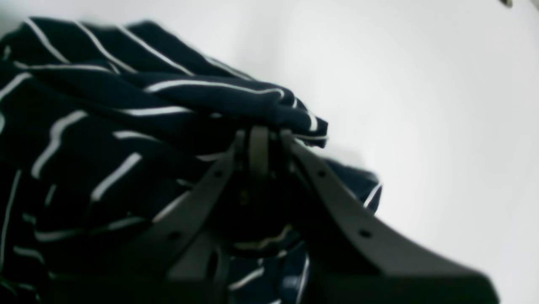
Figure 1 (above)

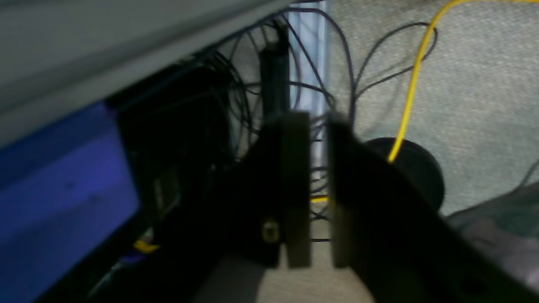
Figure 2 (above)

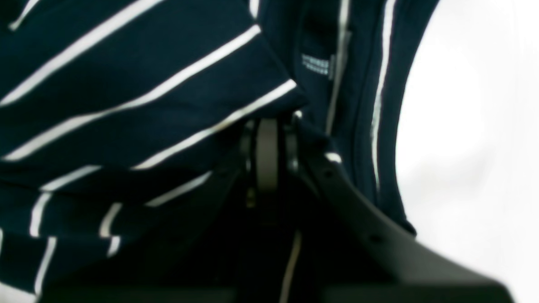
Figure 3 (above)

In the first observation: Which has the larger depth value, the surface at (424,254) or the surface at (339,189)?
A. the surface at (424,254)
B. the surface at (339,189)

B

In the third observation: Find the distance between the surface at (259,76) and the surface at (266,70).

0.4 centimetres

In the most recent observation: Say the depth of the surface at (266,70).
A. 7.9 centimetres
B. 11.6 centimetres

B

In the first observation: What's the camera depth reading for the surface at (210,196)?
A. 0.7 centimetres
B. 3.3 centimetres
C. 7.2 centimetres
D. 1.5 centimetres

C

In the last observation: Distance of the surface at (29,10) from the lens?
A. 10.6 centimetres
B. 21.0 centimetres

A

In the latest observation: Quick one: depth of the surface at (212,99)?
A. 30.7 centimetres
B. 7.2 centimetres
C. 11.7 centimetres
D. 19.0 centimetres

C

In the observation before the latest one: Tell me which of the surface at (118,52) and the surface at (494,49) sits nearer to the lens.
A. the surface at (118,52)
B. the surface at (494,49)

A

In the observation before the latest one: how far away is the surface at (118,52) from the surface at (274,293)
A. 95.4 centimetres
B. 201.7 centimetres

A

